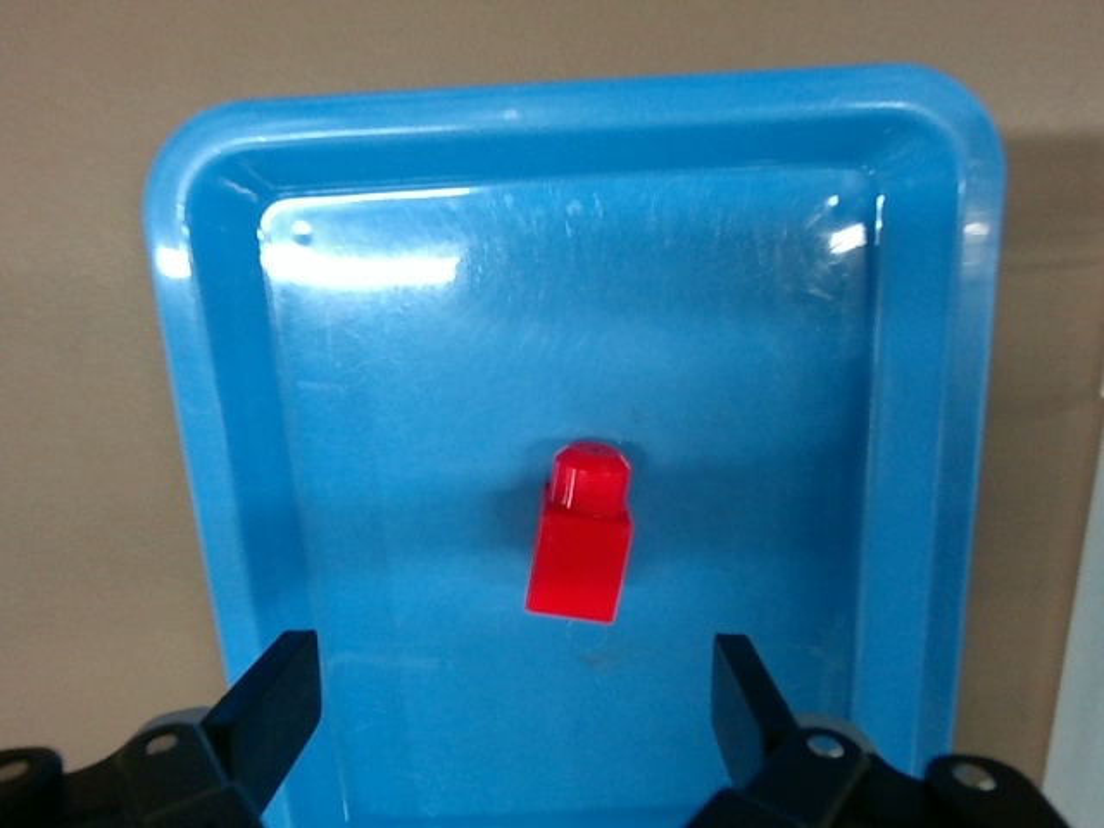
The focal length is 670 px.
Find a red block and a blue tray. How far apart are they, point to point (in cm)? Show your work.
Red block: pixel (580, 559), depth ~ 22.6 cm
Blue tray: pixel (721, 276), depth ~ 23.4 cm
Gap in the image plane ~ 11.0 cm
Depth gap = 23.4 - 22.6 = 0.8 cm
Straight-line distance = sqrt(gap in the image plane**2 + depth gap**2) = sqrt(11.0**2 + 0.8**2) = 11.0 cm
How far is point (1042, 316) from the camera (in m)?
0.24
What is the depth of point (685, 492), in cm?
25.3
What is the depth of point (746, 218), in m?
0.23
